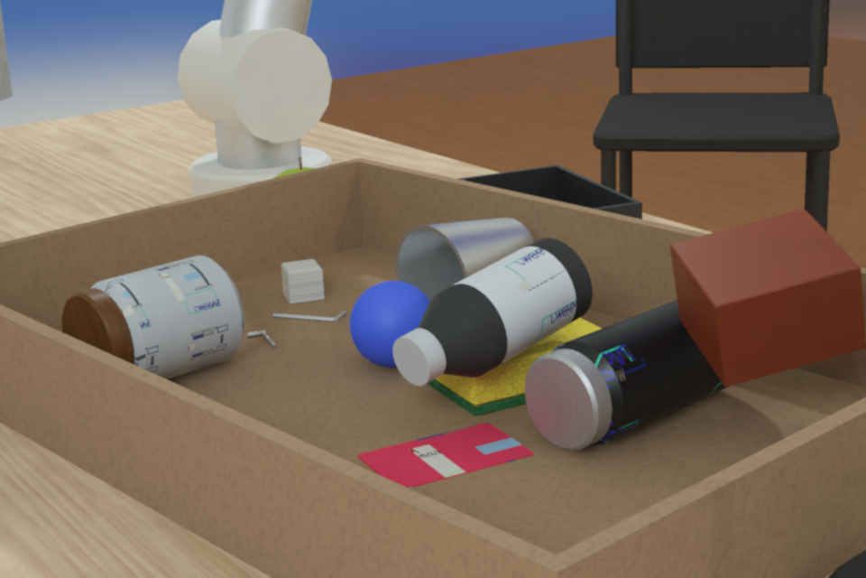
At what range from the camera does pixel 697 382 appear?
33.83 inches

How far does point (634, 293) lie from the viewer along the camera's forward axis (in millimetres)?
1032

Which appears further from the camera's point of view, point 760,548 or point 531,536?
point 531,536

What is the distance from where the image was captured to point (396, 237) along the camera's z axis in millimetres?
1214

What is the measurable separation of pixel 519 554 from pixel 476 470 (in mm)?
243

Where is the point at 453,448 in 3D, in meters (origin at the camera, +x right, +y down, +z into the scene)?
(0.012, 0.091, 0.846)

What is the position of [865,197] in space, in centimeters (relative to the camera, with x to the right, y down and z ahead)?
(115.6, -24.5, 397.4)

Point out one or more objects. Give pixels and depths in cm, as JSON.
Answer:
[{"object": "box", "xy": [769, 296], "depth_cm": 77.8}, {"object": "jar", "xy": [617, 379], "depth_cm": 81.5}]

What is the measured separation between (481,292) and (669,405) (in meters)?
0.125

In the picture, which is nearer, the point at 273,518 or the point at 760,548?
the point at 760,548

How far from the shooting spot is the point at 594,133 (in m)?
2.736

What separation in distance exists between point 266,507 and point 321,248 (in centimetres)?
53.0

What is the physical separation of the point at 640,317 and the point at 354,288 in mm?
327

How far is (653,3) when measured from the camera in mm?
2999

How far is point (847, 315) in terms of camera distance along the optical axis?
31.19 inches

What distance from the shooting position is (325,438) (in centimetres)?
86.9

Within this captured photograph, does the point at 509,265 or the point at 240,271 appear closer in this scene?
the point at 509,265

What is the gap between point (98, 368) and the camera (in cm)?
80.3
